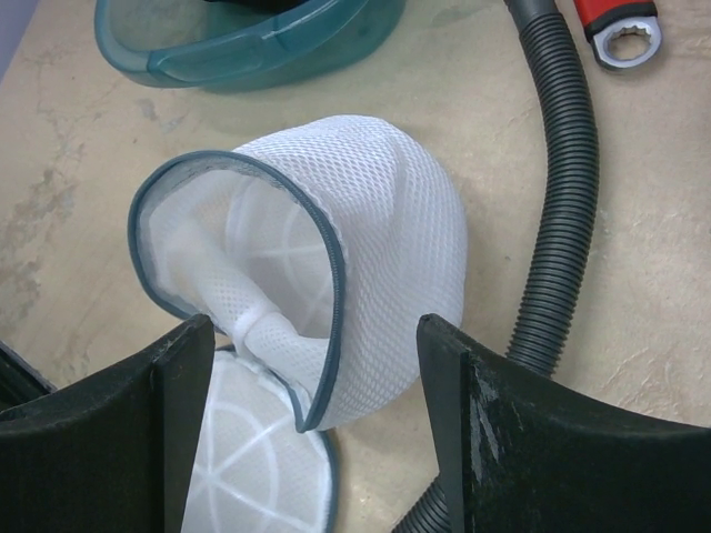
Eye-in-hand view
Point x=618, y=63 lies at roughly 268 millimetres from the camera.
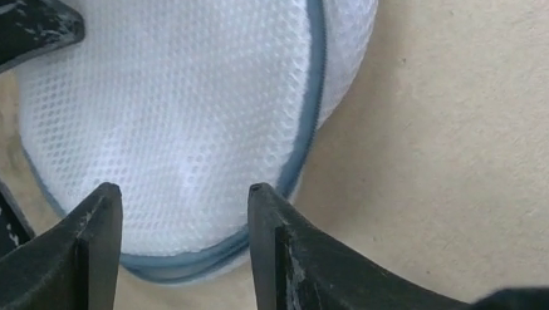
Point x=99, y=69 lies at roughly 224 millimetres from the camera.
